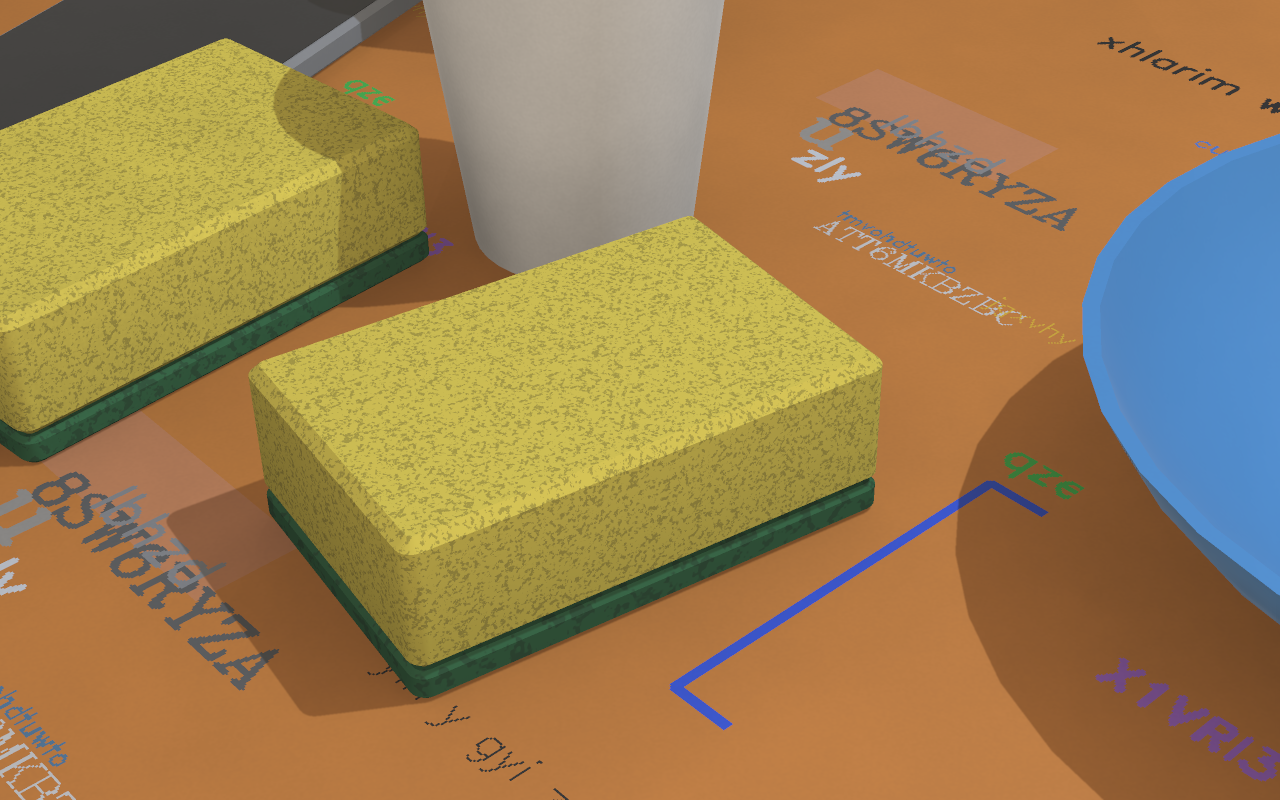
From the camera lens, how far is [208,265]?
39.7 centimetres

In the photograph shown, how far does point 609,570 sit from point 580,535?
0.037ft

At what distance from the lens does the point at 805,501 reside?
0.359m

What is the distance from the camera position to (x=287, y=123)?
426 mm

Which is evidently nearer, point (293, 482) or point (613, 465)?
point (613, 465)

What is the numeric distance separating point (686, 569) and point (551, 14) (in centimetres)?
11.2

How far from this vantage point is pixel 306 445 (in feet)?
1.107

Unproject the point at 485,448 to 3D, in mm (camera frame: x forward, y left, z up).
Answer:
(333, 25, -8)

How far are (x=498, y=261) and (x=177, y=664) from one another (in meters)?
0.132

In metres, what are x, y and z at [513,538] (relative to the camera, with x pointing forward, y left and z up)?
(0.324, 0.020, -0.022)

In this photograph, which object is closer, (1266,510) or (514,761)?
(514,761)

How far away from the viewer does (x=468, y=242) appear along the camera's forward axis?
0.449 metres

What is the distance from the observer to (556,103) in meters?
0.403

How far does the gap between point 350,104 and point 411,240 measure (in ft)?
0.102

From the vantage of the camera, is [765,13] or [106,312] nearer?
[106,312]

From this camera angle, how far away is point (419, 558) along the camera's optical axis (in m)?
0.315

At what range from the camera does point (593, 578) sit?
33.9 centimetres
